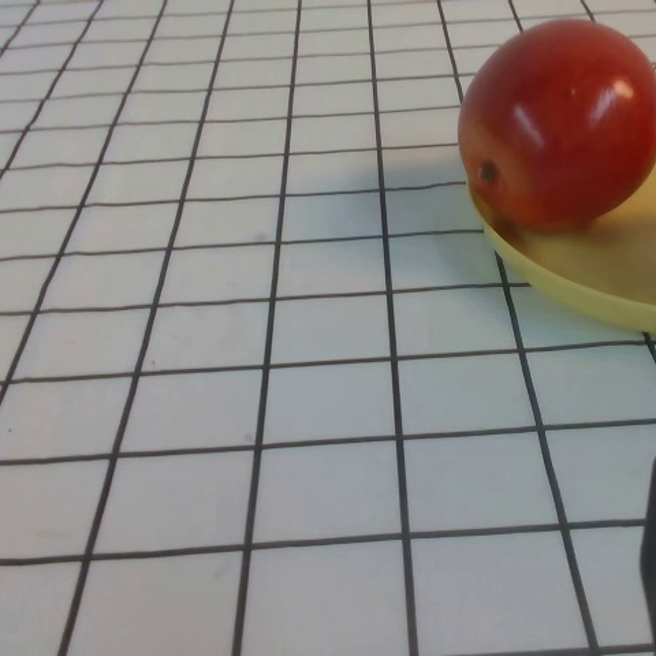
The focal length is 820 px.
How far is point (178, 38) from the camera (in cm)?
54.5
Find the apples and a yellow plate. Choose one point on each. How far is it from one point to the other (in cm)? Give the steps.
Apples: pixel (562, 120), depth: about 30.7 cm
Yellow plate: pixel (621, 267), depth: about 33.9 cm
Difference across the image: about 6.0 cm
Depth difference = 33.9 - 30.7 = 3.2 cm
Straight-line distance = sqrt(difference across the image^2 + depth difference^2) = sqrt(6.0^2 + 3.2^2) = 6.8 cm
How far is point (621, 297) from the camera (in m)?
0.324
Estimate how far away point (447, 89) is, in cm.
47.4
